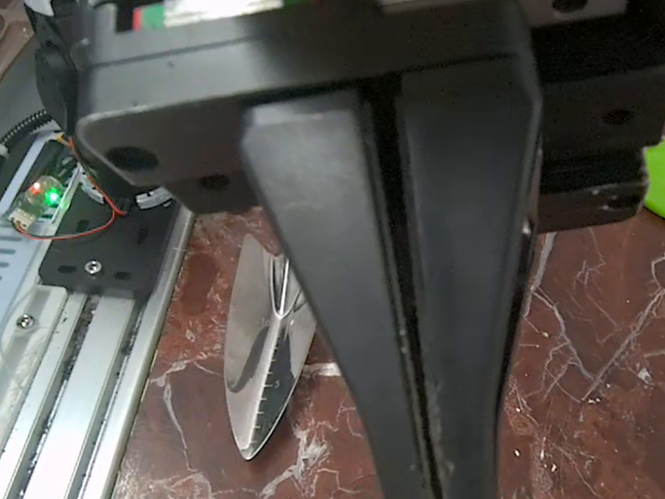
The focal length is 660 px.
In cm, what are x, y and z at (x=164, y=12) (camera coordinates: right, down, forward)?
(-2.5, -3.5, 11.5)

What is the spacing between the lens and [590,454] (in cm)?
41.2

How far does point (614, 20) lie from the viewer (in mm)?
110

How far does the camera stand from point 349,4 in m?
0.105

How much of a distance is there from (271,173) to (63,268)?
418 millimetres

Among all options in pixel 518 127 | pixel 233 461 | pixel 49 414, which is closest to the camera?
pixel 518 127

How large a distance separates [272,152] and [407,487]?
51mm

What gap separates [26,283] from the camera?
0.486 metres

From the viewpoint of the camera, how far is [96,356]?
453mm

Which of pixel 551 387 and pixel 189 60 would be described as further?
pixel 551 387

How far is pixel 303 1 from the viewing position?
108 mm

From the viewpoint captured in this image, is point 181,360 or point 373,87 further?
point 181,360

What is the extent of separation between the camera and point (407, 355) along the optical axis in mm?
98

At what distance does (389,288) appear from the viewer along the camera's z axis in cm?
9.8

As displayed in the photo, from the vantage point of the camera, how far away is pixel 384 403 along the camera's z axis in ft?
0.320

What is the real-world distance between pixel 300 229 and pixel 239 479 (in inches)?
13.00

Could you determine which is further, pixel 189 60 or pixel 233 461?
pixel 233 461

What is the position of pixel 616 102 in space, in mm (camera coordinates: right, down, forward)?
(53, -26, 116)

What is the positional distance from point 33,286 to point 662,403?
1.447 feet

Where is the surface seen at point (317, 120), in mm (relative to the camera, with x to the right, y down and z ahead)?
(-1, -17, 101)

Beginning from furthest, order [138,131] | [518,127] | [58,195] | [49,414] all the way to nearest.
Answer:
[58,195]
[49,414]
[138,131]
[518,127]
